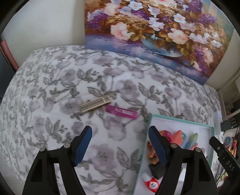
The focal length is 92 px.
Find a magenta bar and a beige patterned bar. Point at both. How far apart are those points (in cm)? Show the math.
Magenta bar: at (121, 113), depth: about 22.4 cm
Beige patterned bar: at (95, 103), depth: about 22.5 cm
Difference in the image plane: about 7.0 cm
Depth difference = 22.5 - 22.4 = 0.1 cm
Straight-line distance = sqrt(difference in the image plane^2 + depth difference^2) = sqrt(7.0^2 + 0.1^2) = 7.0 cm
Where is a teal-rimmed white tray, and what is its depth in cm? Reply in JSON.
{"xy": [179, 120], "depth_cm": 21.1}
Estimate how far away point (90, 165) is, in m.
0.174
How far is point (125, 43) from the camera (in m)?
0.297
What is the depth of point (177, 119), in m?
0.207
